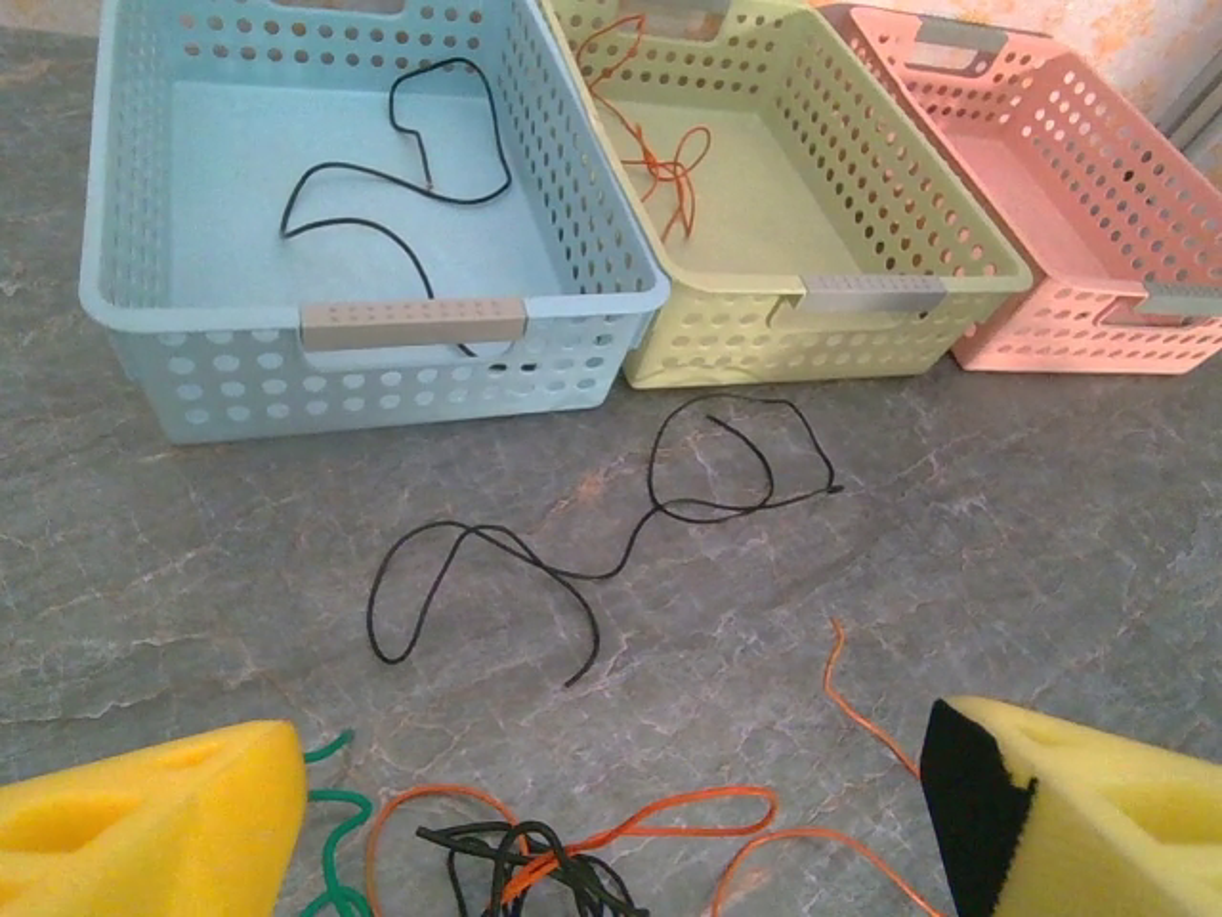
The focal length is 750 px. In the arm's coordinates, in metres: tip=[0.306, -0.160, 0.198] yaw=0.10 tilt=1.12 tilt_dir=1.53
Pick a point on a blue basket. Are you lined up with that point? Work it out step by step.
Blue basket: at (382, 373)
Going straight down, the gripper lands at: (459, 915)
Gap right in the image ≈ -0.055 m
Gap up in the image ≈ 0.178 m
Image right, in the arm's axes = (cos(yaw), sin(yaw)) = (cos(0.10), sin(0.10)) = (0.995, 0.100)
Image up, in the arm's axes = (-sin(yaw), cos(yaw)) = (-0.100, 0.995)
Move = gap right · image right + gap up · image up = -0.055 · (0.995, 0.100) + 0.178 · (-0.100, 0.995) = (-0.073, 0.172) m
New position = tip + move = (0.306, -0.160) + (-0.073, 0.172) = (0.233, 0.012) m
Distance to move = √((-0.073)² + 0.172²) = 0.187 m
Lined up (within 0.02 m)? 0.187 ≥ 0.02, so no
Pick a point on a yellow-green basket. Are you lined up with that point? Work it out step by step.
Yellow-green basket: at (764, 344)
Going straight down, the gripper lands at: (459, 915)
Gap right in the image ≈ 0.117 m
Gap up in the image ≈ 0.239 m
Image right, in the arm's axes = (cos(yaw), sin(yaw)) = (cos(0.10), sin(0.10)) = (0.995, 0.100)
Image up, in the arm's axes = (-sin(yaw), cos(yaw)) = (-0.100, 0.995)
Move = gap right · image right + gap up · image up = 0.117 · (0.995, 0.100) + 0.239 · (-0.100, 0.995) = (0.093, 0.250) m
New position = tip + move = (0.306, -0.160) + (0.093, 0.250) = (0.399, 0.090) m
Distance to move = √(0.093² + 0.250²) = 0.267 m
Lined up (within 0.02 m)? 0.267 ≥ 0.02, so no
